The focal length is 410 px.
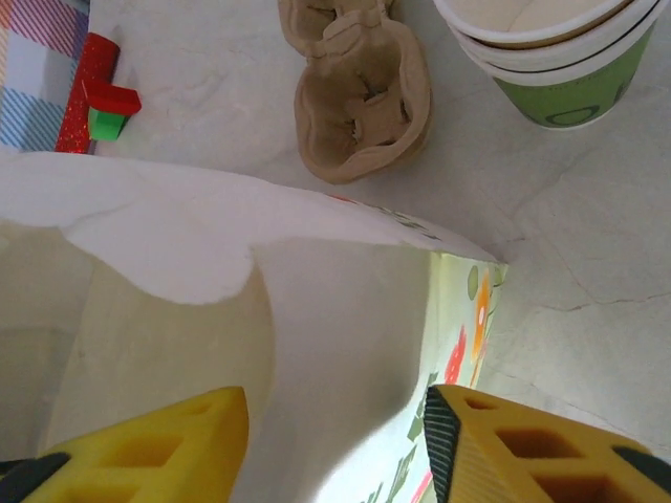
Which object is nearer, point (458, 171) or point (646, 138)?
point (646, 138)

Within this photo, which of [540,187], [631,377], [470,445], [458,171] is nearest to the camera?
[470,445]

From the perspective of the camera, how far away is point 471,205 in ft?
0.967

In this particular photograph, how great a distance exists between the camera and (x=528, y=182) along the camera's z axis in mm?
275

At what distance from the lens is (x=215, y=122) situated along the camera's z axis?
455mm

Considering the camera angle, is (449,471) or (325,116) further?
(325,116)

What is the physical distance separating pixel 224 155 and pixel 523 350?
34.0 centimetres

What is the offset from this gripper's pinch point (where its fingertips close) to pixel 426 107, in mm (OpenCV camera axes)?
(59, -127, 166)

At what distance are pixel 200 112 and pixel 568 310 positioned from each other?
41.6 centimetres

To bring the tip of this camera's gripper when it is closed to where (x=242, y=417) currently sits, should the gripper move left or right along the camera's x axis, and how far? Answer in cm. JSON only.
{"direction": "left", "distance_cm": 2.1}

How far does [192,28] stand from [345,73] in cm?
28.4

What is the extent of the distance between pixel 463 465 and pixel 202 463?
0.045 metres

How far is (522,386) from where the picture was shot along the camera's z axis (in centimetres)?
26.7

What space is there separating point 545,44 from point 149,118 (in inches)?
19.50

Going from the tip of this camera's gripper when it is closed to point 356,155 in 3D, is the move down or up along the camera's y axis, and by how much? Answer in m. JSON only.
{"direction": "up", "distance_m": 0.103}

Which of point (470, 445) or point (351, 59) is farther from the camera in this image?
point (351, 59)

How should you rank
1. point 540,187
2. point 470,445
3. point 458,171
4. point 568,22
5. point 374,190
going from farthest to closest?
point 374,190 > point 458,171 > point 540,187 > point 568,22 > point 470,445

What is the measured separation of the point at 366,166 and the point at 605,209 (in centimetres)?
15.1

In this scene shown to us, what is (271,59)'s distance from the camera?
0.415 m

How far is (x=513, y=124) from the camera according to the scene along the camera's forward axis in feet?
0.928

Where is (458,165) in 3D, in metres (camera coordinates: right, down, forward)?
(0.094, -0.065, 0.302)

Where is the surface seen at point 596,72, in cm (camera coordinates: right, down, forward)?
(11.6, -7.9, 17.8)

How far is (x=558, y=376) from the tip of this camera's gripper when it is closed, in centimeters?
22.1

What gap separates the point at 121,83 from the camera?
571 mm

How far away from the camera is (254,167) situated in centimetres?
41.6

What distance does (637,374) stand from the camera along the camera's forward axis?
235 millimetres

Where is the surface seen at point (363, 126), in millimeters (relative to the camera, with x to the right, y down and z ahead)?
(26, -103, 333)
